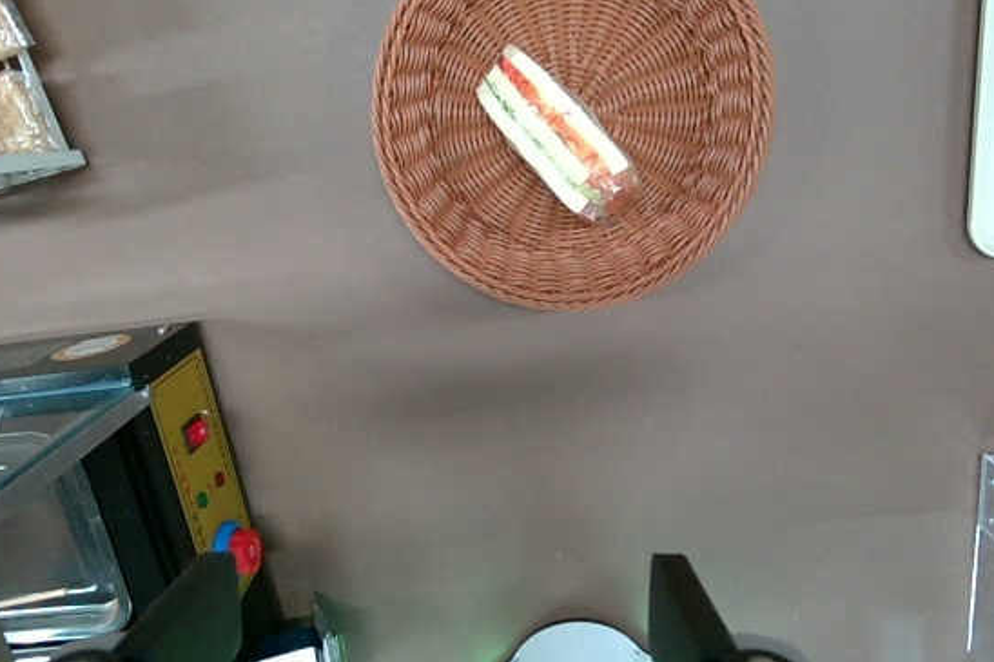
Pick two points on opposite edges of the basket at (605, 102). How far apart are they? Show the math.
True size ≈ 28.9 cm
Endpoints: (374, 102), (771, 102)
Size in pixels = 771 - 374 = 397 px
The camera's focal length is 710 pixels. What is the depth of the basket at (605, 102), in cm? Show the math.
Distance = focal length · true size / size in pixels = 710 · 28.9 / 397 = 51.7 cm
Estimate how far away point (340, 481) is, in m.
0.682
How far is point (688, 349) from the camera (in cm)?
62.4
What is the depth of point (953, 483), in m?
0.654
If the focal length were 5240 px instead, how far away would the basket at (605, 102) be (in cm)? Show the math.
Distance = focal length · true size / size in pixels = 5240 · 28.9 / 397 = 381.5 cm
